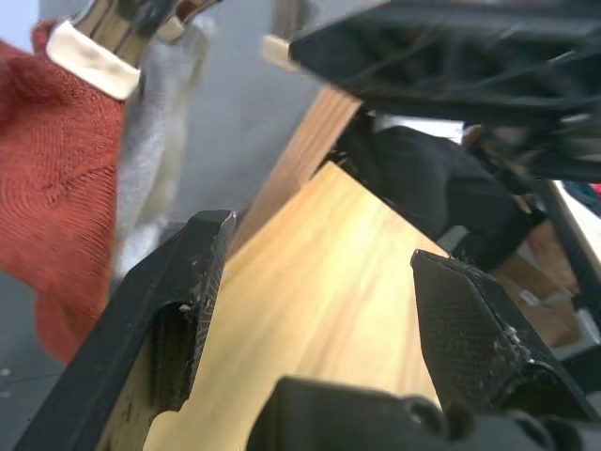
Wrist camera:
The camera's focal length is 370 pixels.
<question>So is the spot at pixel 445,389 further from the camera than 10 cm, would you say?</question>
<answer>no</answer>
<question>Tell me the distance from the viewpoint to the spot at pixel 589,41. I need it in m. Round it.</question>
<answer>It's 0.07 m away.</answer>
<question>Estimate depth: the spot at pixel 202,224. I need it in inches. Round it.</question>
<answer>About 3 in from the camera.</answer>
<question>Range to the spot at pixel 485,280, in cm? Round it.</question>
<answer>7 cm, roughly.</answer>
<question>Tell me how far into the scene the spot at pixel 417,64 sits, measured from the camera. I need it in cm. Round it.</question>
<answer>About 8 cm from the camera.</answer>
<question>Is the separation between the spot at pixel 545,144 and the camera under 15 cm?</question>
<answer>yes</answer>
